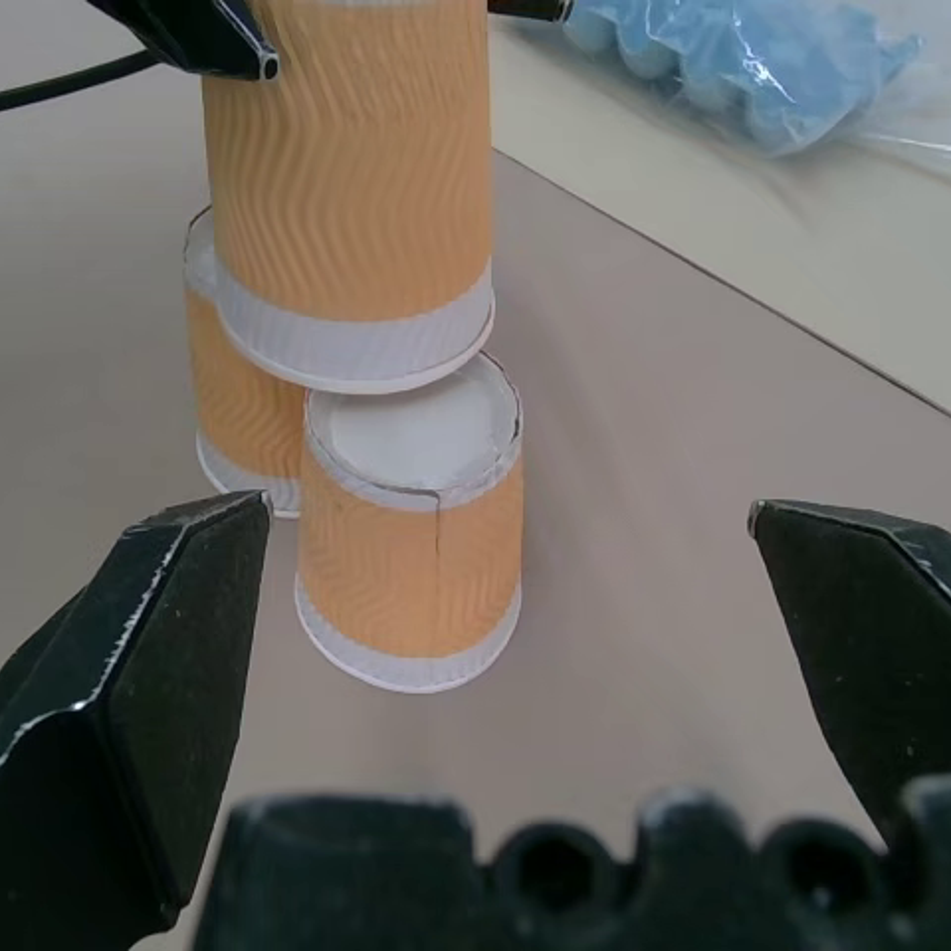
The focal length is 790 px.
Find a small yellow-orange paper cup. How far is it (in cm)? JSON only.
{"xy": [413, 476], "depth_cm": 18.0}
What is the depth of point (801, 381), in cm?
31.4
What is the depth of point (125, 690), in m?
0.059
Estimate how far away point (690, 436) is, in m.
0.289
